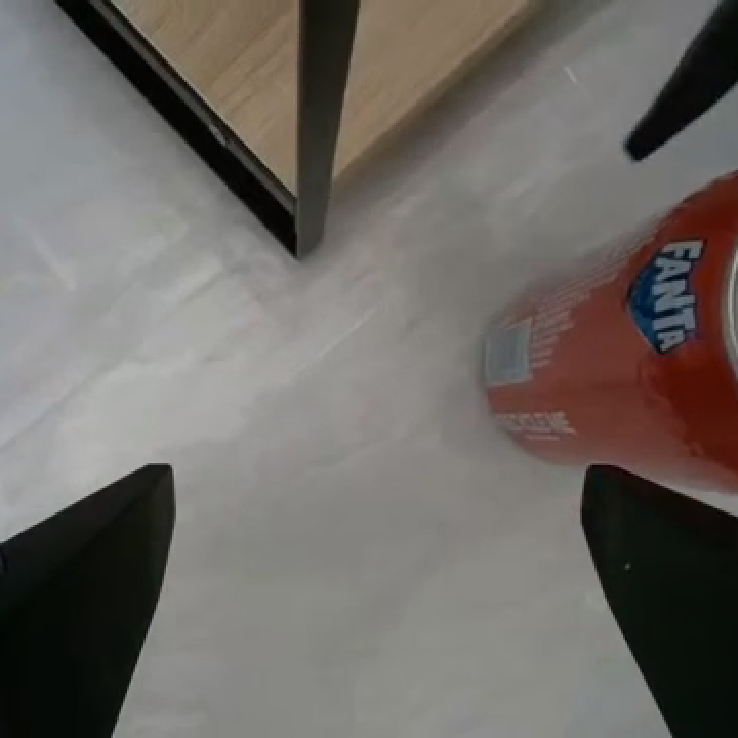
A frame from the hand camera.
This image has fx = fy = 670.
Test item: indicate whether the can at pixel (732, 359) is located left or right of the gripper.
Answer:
Right.
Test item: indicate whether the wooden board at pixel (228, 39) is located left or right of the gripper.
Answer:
Left.
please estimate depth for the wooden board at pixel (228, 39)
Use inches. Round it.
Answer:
About 7 inches.
